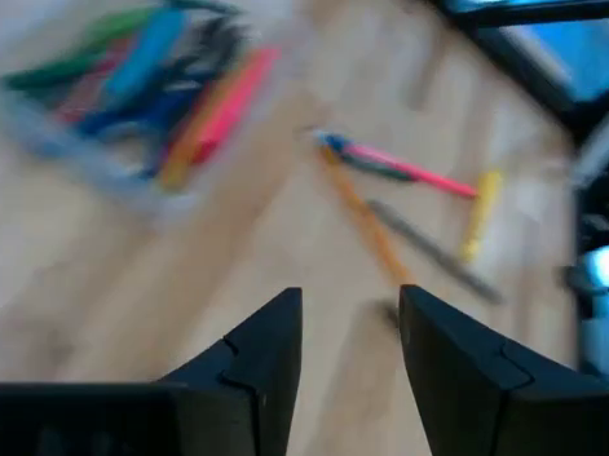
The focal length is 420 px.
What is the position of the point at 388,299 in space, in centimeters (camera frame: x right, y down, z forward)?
(6.2, 5.3, 30.7)

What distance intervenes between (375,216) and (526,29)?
1.483 ft

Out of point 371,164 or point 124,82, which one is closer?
point 124,82

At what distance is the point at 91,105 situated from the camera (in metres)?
0.24

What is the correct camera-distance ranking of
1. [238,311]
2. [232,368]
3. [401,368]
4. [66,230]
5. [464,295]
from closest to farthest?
[232,368], [66,230], [238,311], [401,368], [464,295]

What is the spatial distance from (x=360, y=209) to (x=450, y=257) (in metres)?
0.10

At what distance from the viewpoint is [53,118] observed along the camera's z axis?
0.777ft

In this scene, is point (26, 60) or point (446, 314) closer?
point (446, 314)

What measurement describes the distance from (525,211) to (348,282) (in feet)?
0.90

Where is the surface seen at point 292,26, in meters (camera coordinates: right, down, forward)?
(-0.010, -0.188, 0.392)

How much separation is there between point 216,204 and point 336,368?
0.425 feet

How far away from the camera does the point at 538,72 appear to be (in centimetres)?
58.2

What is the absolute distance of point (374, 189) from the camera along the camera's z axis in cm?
35.0

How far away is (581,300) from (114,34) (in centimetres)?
49.4

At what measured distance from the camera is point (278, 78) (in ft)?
1.16

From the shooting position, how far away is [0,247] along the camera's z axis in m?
0.20

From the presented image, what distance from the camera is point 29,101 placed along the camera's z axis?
230mm

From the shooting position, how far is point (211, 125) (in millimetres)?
283

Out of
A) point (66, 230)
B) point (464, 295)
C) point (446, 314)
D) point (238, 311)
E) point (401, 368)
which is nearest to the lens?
point (446, 314)

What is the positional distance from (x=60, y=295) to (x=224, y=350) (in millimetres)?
174

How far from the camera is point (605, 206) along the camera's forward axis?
588 millimetres

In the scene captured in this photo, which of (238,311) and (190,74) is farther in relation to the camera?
(190,74)

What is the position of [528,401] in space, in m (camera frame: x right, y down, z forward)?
(0.029, 0.022, 0.053)
